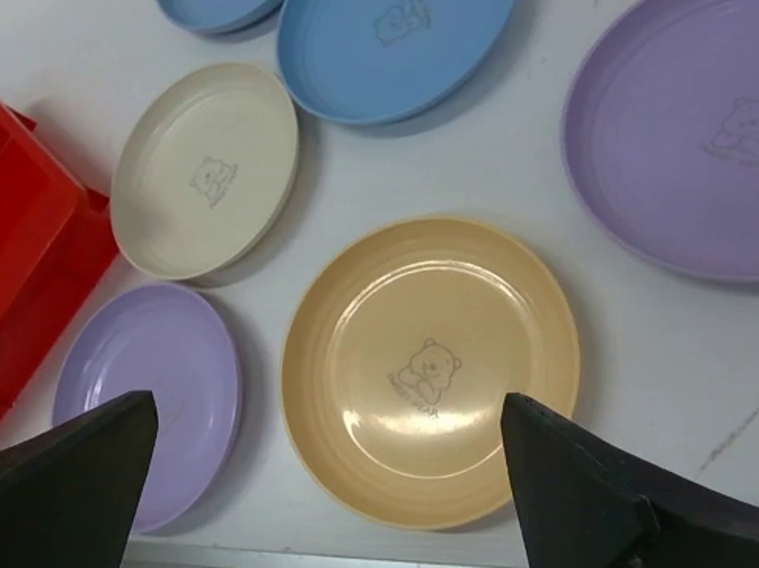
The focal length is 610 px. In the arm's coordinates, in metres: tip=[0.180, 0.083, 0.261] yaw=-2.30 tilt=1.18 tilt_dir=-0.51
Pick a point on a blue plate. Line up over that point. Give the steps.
Blue plate: pixel (377, 39)
Spot straight below the gripper: (537, 458)
Offset right in the image ≈ -0.097 m
Offset up in the image ≈ 0.326 m
Image right, in the arm's axes = (cos(yaw), sin(yaw)) = (cos(-2.30), sin(-2.30)) = (-0.666, -0.746)
Image up, in the arm's axes = (-sin(yaw), cos(yaw)) = (0.746, -0.666)
Move = offset right × image right + offset up × image up = -0.097 × (-0.666, -0.746) + 0.326 × (0.746, -0.666) = (0.308, -0.145) m
New position = tip + move = (0.180, 0.083) + (0.308, -0.145) = (0.488, -0.062) m
Length of the move = √(0.308² + (-0.145)²) = 0.340 m
Already lined up (within 0.02 m)? 0.340 ≥ 0.02, so no
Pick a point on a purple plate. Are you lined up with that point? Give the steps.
Purple plate: pixel (157, 339)
Spot straight below the gripper: (537, 458)
Offset right in the image ≈ -0.306 m
Offset up in the image ≈ 0.105 m
Image right, in the arm's axes = (cos(yaw), sin(yaw)) = (cos(-2.30), sin(-2.30)) = (-0.666, -0.746)
Image up, in the arm's axes = (-sin(yaw), cos(yaw)) = (0.746, -0.666)
Move = offset right × image right + offset up × image up = -0.306 × (-0.666, -0.746) + 0.105 × (0.746, -0.666) = (0.282, 0.158) m
New position = tip + move = (0.180, 0.083) + (0.282, 0.158) = (0.462, 0.241) m
Length of the move = √(0.282² + 0.158²) = 0.323 m
Lined up (within 0.02 m)? 0.323 ≥ 0.02, so no
